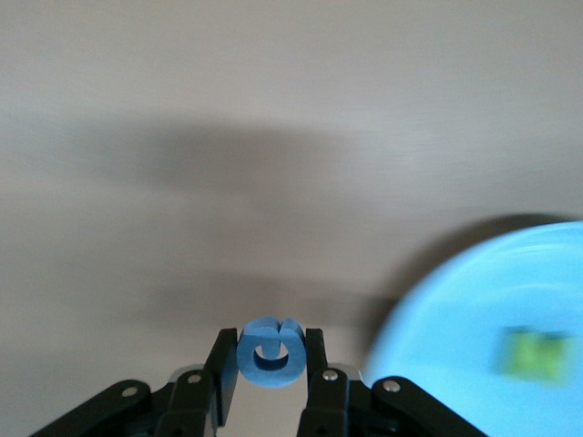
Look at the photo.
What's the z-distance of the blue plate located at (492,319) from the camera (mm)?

193

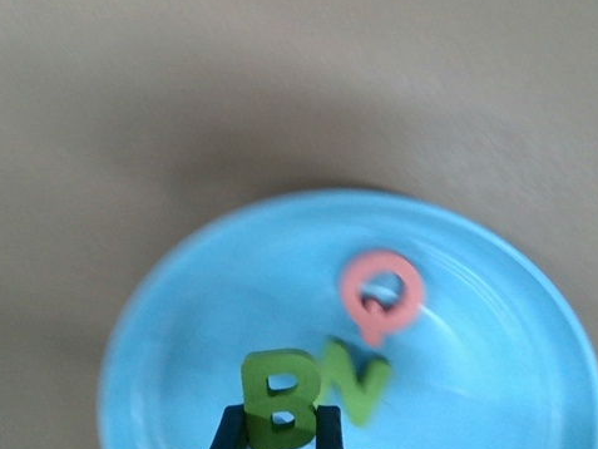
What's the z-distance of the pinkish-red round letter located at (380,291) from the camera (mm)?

191

